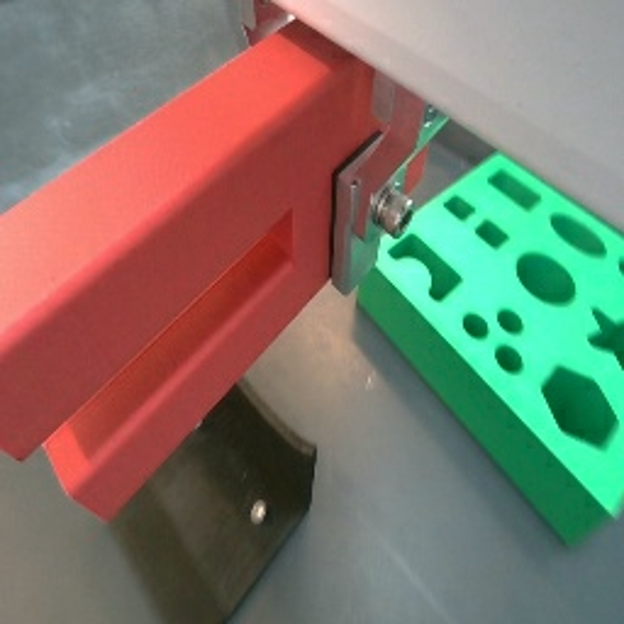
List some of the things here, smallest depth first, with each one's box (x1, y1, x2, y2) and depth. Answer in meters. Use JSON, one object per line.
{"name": "black plastic part", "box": [112, 388, 317, 624], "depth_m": 0.265}
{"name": "green shape sorting block", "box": [358, 154, 624, 544], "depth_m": 0.333}

